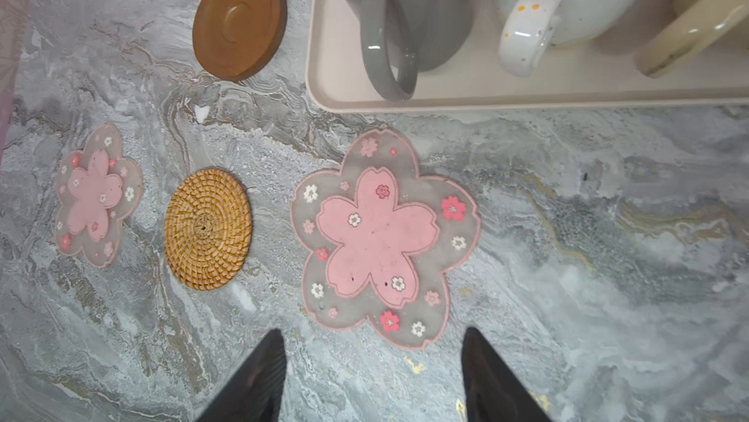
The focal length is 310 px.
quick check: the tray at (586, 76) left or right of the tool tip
right
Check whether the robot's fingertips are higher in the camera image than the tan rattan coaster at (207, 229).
No.
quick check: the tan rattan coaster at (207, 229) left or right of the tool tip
left
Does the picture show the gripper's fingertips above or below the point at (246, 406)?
The gripper's fingertips appear above the point at (246, 406) in the picture.
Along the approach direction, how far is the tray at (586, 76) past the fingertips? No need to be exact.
About 14cm.
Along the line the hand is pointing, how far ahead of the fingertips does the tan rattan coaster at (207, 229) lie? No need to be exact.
18cm ahead.
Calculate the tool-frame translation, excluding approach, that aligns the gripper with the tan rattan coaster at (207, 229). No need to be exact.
Move 15cm to the left and 9cm down.
